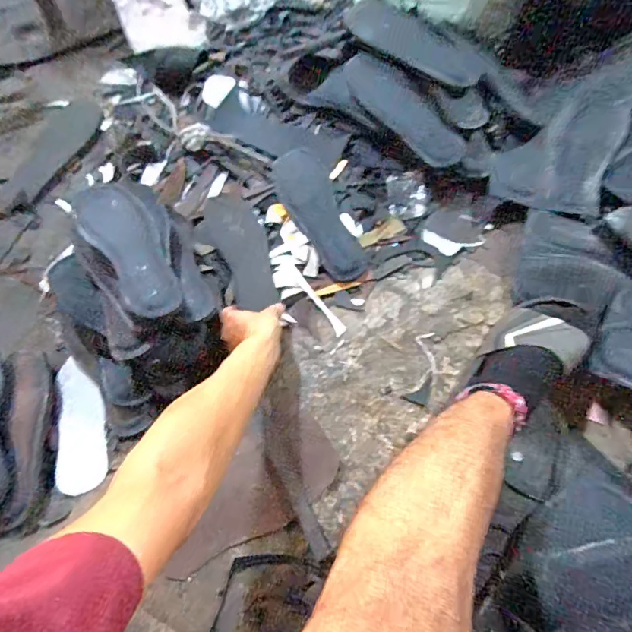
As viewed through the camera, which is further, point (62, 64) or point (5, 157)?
point (62, 64)

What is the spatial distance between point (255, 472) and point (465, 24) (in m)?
0.845

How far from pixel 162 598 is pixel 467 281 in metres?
0.572

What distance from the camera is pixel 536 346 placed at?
54.0 centimetres

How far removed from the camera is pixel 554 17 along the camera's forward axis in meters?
0.794

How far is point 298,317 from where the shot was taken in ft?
2.230

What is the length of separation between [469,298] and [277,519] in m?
0.401

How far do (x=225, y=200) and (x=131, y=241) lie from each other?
8.62 inches

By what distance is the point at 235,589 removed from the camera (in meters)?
0.501

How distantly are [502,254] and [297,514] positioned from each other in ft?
1.573

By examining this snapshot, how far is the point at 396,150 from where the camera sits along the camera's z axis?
2.417ft

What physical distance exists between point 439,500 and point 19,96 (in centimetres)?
102.0

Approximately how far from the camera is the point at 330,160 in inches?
29.44

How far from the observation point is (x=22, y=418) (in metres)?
0.604

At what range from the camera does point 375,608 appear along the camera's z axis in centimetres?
21.5

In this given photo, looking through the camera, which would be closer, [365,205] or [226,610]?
[226,610]

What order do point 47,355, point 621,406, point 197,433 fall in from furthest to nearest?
1. point 47,355
2. point 621,406
3. point 197,433

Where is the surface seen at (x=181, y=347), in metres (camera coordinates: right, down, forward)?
(-0.185, 0.043, 0.595)

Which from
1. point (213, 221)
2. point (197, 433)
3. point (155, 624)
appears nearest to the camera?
point (197, 433)

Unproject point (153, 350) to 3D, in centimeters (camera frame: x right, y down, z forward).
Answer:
(-21.5, 4.6, 57.3)

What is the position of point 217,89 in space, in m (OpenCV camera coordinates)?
(-0.183, -0.421, 0.804)

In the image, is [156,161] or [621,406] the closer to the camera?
[621,406]

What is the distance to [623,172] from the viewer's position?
2.155ft
